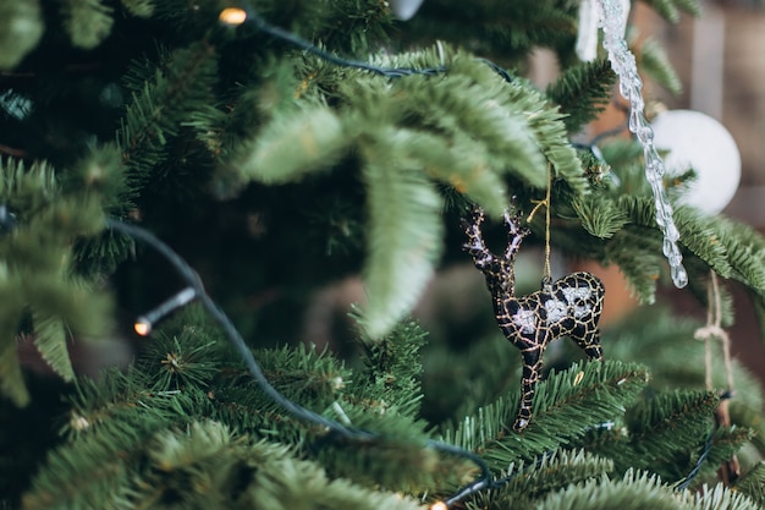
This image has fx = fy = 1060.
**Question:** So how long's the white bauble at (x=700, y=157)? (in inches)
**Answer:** 2.5 inches.

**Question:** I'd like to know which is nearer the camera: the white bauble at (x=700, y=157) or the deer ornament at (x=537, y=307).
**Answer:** The deer ornament.

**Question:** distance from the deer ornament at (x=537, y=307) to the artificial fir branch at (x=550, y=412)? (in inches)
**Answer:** 1.9 inches.

